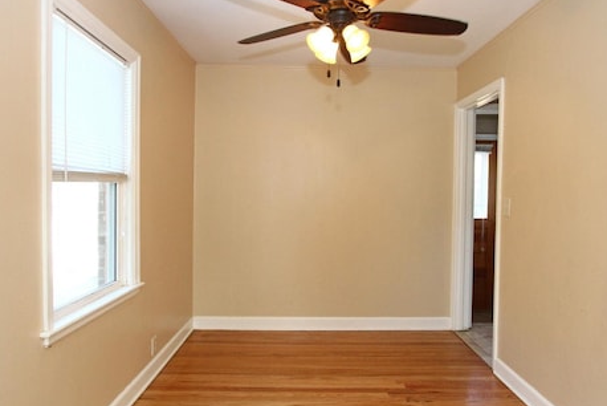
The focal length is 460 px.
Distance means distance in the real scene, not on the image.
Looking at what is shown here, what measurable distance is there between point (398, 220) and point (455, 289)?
870mm

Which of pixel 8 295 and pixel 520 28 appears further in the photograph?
pixel 520 28

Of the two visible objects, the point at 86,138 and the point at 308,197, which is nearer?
the point at 86,138

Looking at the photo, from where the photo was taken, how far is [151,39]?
314 centimetres

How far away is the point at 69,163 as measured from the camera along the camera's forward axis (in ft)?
6.90

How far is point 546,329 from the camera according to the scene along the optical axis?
2.72 metres

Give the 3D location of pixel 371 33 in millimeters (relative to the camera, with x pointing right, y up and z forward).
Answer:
(507, 1254, 3523)

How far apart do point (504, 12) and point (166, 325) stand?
3.23 m

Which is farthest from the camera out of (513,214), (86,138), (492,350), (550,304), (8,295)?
(492,350)

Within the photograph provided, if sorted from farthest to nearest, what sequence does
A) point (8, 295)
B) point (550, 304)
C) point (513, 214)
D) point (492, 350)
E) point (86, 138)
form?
point (492, 350)
point (513, 214)
point (550, 304)
point (86, 138)
point (8, 295)

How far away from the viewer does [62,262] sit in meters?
2.08

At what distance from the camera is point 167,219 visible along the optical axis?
11.7 ft

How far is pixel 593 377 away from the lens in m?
2.27

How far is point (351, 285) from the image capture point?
4423 mm

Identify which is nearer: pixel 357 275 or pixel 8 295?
pixel 8 295

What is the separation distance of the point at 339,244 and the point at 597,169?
8.00ft

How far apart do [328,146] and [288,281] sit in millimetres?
1345

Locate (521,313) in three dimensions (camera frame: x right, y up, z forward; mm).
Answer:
(1439, -733, 3042)

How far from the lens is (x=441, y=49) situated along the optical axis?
389cm

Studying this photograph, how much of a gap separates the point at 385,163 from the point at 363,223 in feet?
1.98

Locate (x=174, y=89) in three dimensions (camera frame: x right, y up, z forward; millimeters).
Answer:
(-1026, 895, 3694)

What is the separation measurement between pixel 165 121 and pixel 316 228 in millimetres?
1722

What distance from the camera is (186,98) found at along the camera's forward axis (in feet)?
13.3
